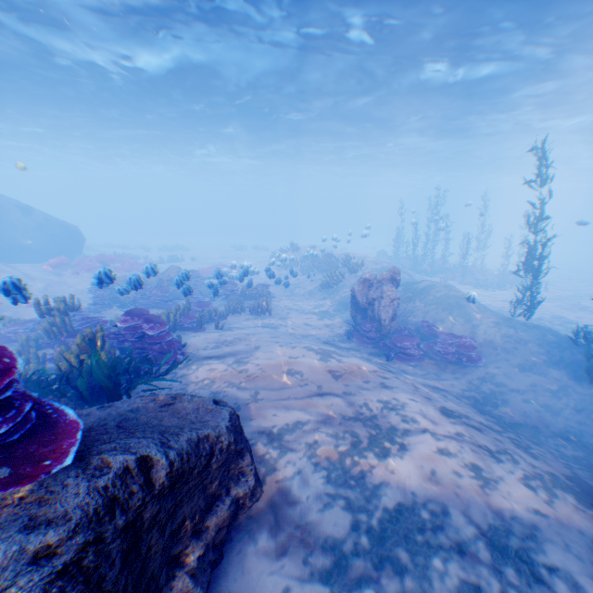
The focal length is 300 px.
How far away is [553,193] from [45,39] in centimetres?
9887

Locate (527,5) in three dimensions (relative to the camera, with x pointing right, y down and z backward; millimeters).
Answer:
(8662, -10918, -11109)

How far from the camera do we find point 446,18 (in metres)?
11.9

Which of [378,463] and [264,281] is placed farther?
[264,281]

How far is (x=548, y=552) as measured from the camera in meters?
2.98

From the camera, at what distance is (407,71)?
16.3 meters

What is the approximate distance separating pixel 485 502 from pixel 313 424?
2.31 metres

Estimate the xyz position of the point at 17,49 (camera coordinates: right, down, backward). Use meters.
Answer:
(-14.22, -12.57, -15.09)

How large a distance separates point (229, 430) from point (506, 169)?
2192 inches

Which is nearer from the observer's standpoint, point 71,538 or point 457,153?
point 71,538

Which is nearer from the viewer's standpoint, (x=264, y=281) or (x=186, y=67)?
(x=186, y=67)

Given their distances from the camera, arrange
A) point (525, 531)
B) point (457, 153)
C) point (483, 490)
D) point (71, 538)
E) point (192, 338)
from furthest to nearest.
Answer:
point (457, 153) → point (192, 338) → point (483, 490) → point (525, 531) → point (71, 538)

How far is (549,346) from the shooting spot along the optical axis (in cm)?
960

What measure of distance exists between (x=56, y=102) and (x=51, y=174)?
186ft

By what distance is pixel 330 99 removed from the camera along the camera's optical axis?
2033 cm

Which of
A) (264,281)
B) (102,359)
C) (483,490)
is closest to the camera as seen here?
(483,490)

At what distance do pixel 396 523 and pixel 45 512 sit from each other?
3172 mm

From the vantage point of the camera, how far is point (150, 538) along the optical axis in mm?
2027

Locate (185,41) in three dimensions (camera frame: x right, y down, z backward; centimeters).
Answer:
(-522, -1204, -1398)

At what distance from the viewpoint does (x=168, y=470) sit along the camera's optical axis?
2270 mm

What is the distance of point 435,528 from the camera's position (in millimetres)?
3154

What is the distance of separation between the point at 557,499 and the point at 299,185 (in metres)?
75.9

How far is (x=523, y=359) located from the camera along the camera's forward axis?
9234 mm
